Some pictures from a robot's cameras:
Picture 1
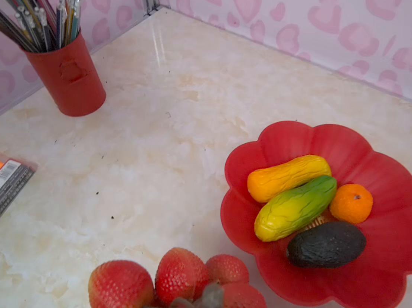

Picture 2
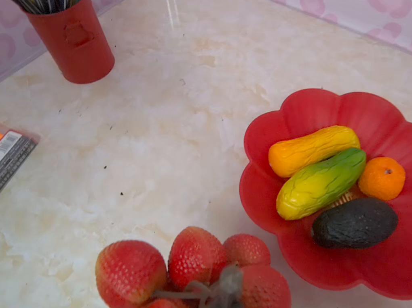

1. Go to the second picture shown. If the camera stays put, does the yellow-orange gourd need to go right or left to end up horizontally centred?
left
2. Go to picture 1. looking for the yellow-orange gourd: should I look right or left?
right
